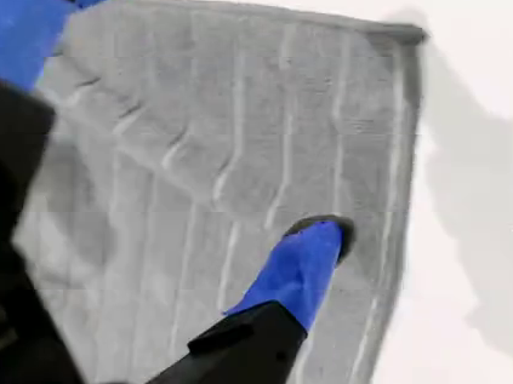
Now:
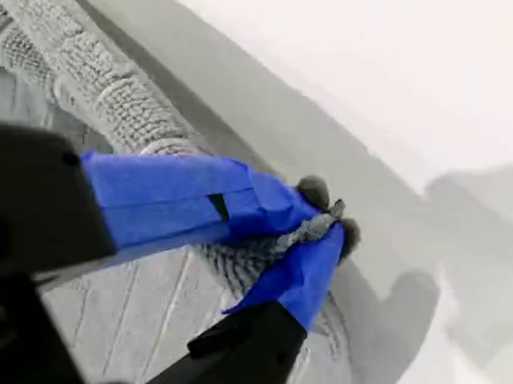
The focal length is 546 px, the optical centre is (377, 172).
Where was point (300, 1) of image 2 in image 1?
out of view
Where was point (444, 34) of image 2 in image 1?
out of view
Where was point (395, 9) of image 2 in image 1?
out of view
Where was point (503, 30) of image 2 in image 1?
out of view
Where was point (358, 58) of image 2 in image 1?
out of view
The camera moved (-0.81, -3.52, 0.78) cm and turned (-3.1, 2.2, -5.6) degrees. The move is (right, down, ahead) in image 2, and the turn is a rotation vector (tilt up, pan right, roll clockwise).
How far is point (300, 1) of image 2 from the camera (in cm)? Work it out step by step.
In image 1: out of view, so can't triangulate
Depth by eye ≈ 17.3 cm
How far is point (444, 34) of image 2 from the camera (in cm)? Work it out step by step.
In image 1: out of view, so can't triangulate
Depth by eye ≈ 15.7 cm
